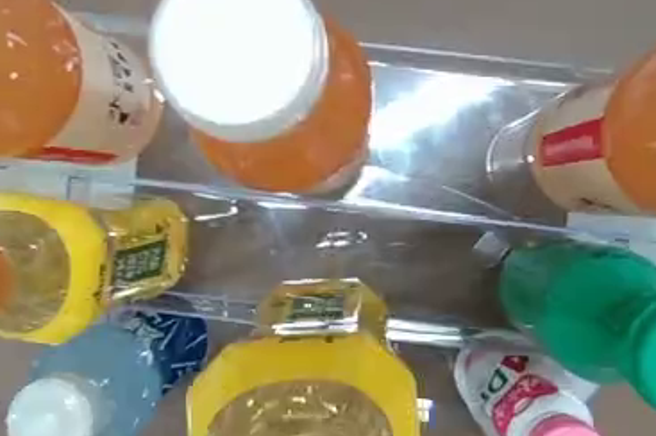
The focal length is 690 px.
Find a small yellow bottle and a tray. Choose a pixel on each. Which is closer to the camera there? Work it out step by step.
Small yellow bottle: pixel (33, 268), depth ≈ 25.7 cm
Tray: pixel (445, 184), depth ≈ 34.7 cm
Depths: 25.7 < 34.7
Closer to the camera: small yellow bottle
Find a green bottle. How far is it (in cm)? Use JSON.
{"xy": [605, 310], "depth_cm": 29.2}
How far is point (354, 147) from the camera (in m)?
0.227
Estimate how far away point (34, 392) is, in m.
0.325
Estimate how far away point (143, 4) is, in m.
0.532
